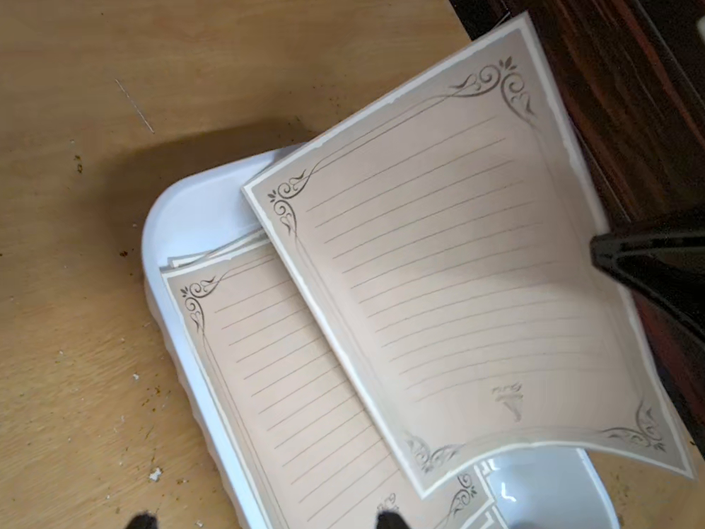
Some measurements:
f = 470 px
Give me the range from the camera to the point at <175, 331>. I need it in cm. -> 23.3cm
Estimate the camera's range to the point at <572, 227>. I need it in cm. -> 26.0cm
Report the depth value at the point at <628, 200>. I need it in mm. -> 616mm
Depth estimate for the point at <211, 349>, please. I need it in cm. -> 30.6cm
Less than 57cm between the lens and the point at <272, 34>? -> yes
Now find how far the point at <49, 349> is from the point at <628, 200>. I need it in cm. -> 61.5cm
